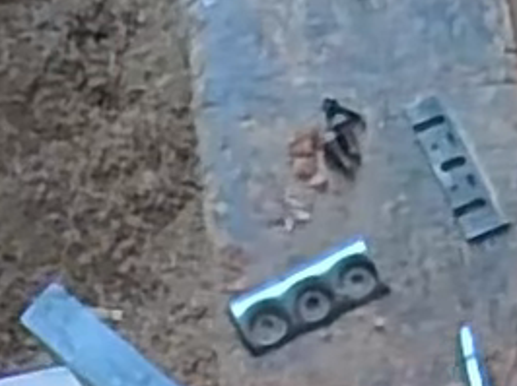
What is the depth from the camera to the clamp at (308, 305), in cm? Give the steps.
Opposite edges: (234, 331), (377, 265)
Actual size across the line of sight ≈ 8.2 cm
Size in the image = √((377 − 234)² + (331 − 265)²) = 157 px
Focal length ≈ 1260 px
Depth = focal length × actual size ÷ size in the image = 1260 × 8.2 ÷ 157 = 65.8 cm
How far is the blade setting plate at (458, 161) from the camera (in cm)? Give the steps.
Opposite edges: (420, 99), (490, 238)
Actual size across the line of sight ≈ 8.2 cm
Size in the image = √((490 − 420)² + (238 − 99)²) = 156 px
Depth = focal length × actual size ÷ size in the image = 1260 × 8.2 ÷ 156 = 66.2 cm
